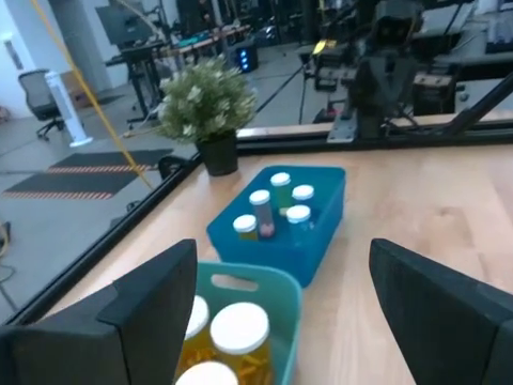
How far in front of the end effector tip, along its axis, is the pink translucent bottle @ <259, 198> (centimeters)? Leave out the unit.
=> 32.8
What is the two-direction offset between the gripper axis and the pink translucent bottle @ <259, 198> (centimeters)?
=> left by 0.5; down by 10.2
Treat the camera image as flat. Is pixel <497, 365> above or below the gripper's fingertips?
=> below
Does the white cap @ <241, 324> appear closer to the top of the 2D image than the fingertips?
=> no
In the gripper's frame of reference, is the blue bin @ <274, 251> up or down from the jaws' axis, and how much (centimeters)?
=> down by 12.1
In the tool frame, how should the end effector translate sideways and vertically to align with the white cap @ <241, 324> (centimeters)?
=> left by 2.1; down by 12.9
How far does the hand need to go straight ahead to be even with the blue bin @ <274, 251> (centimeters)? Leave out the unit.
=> 22.1
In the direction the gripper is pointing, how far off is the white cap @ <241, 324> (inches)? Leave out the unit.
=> 4.7
